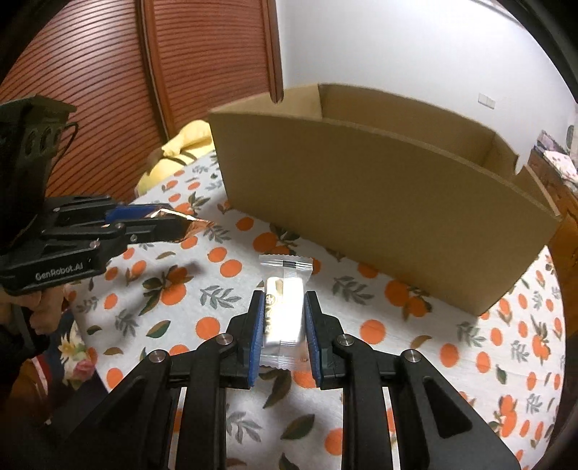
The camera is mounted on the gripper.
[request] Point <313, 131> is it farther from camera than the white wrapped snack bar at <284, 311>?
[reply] yes
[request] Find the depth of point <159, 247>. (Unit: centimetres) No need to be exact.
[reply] That's 23 centimetres.
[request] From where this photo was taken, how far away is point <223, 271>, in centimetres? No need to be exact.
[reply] 20 centimetres from the camera.
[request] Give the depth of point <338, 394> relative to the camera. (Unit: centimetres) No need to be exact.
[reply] It's 12 centimetres away.
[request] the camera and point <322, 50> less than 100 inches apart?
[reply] yes
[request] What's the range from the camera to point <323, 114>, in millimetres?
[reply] Its depth is about 342 millimetres.
